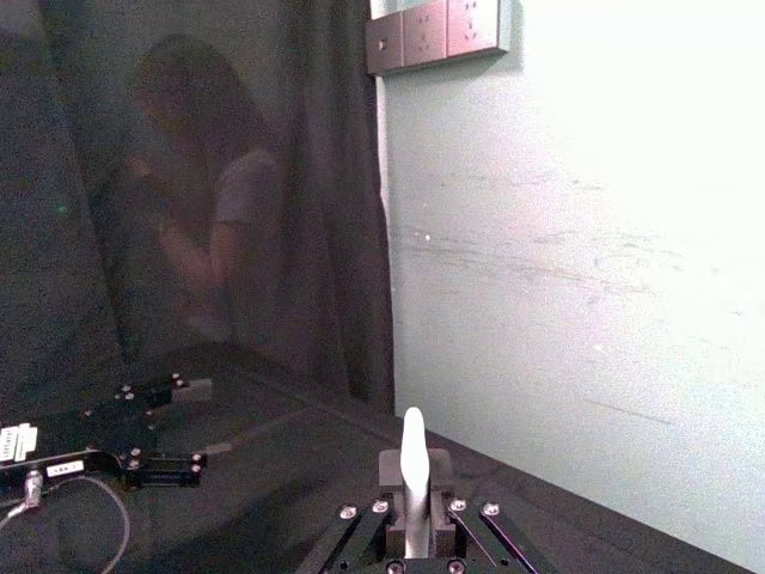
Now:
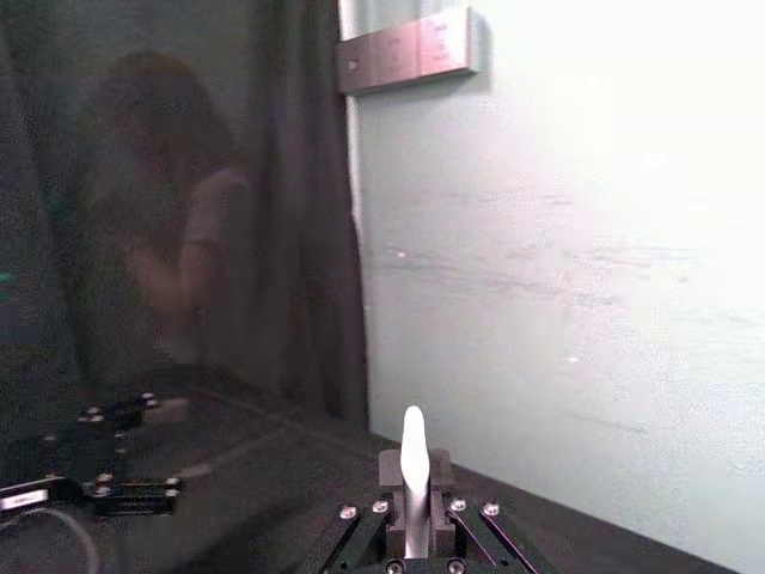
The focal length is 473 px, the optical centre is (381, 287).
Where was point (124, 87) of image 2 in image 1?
[157, 71]
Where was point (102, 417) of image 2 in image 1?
[134, 395]
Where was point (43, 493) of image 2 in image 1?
[82, 463]
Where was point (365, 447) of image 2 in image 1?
[385, 429]
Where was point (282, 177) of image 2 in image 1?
[310, 159]
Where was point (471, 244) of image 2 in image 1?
[498, 228]
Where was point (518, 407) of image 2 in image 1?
[541, 393]
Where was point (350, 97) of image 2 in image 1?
[379, 77]
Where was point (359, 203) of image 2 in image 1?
[386, 185]
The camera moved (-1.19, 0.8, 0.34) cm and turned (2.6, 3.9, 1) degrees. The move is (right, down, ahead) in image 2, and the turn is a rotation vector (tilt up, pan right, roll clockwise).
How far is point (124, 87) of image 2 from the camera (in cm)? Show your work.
Same point in image 1: (157, 71)
Lens distortion: small
Corrected for the turn = (157, 71) rotated by (-2.6, -3.9, -1) degrees = (117, 94)
Parallax in x = 117 - 124 = -7 px, too small to triangulate
Depth by eye ~ 69.7 cm
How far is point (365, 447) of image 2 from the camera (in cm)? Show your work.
Same point in image 1: (385, 429)
Lens distortion: small
Corrected for the turn = (385, 429) rotated by (-2.6, -3.9, -1) degrees = (355, 453)
Parallax in x = 355 - 365 = -10 px
Pixels from centre = 355 - 381 = -26 px
Depth = (focal length * move right - pixels from centre * move ahead) / parallax = (473 * (-1.19) - (-26) * 0.34) / (-10) = (-562.87 - (-8.84)) / (-10) = -554.03 / (-10) = 55.4 cm
